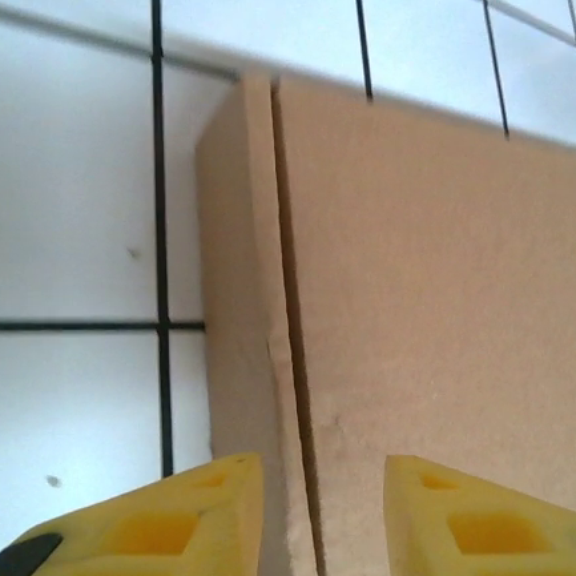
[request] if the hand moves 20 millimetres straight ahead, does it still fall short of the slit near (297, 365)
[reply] yep
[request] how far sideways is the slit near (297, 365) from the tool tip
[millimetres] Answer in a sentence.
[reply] Seen from the wrist camera, the slit near (297, 365) is offset from the fingertips by 7 millimetres left.
